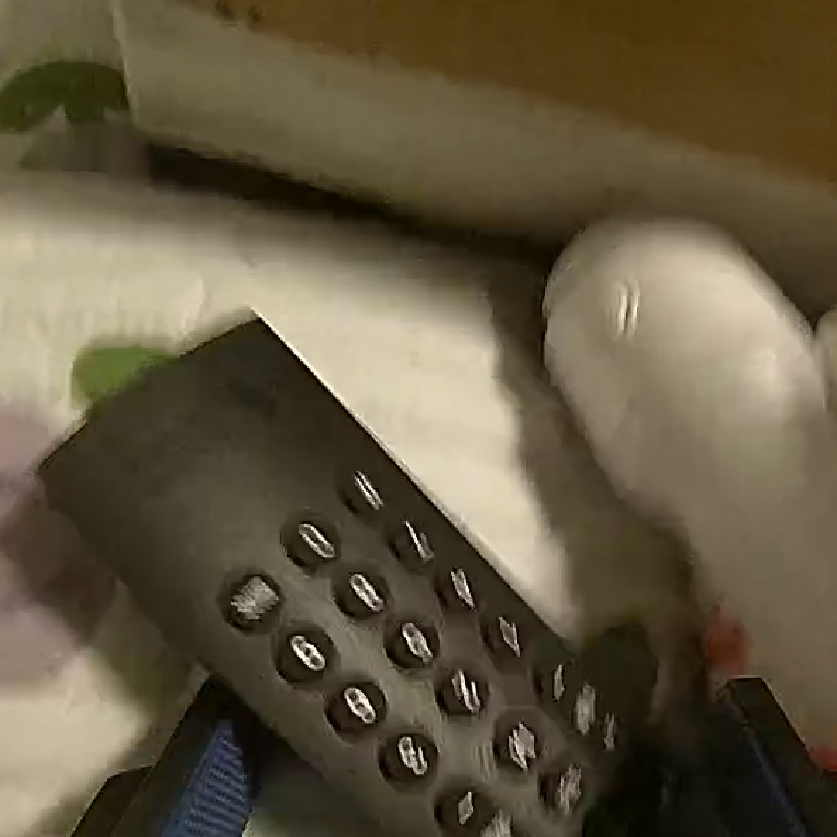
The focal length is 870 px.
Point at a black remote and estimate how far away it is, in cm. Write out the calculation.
Location: (267, 533)
Endpoints: (259, 716), (451, 523)
Size in the image = √((451 - 259)² + (716 - 523)²) = 272 px
Physical size ≈ 3.5 cm
Distance from the camera = focal length × physical size / size in the image = 870 × 3.5 / 272 = 11.2 cm
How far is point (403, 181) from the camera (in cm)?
15.4
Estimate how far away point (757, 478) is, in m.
0.130
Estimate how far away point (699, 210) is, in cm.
15.1
